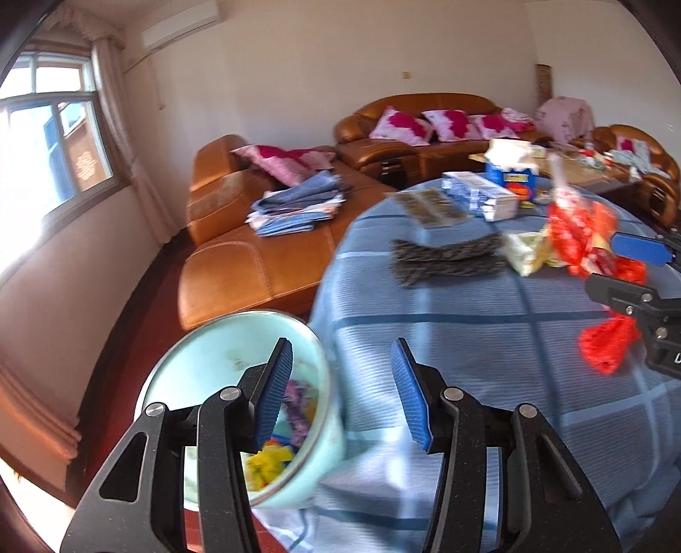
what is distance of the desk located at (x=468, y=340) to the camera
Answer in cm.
The desk located at (x=468, y=340) has a depth from the camera of 17.8 centimetres.
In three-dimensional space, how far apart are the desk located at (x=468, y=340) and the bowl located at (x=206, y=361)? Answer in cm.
Between the desk located at (x=468, y=340) and the bowl located at (x=206, y=361), the distance is 29.0 centimetres.
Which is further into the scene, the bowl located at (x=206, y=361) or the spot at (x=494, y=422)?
In terms of distance to the camera, between the bowl located at (x=206, y=361) and the spot at (x=494, y=422) the larger belongs to the bowl located at (x=206, y=361).
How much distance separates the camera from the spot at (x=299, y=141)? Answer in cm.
The camera is separated from the spot at (x=299, y=141) by 224.5 centimetres.
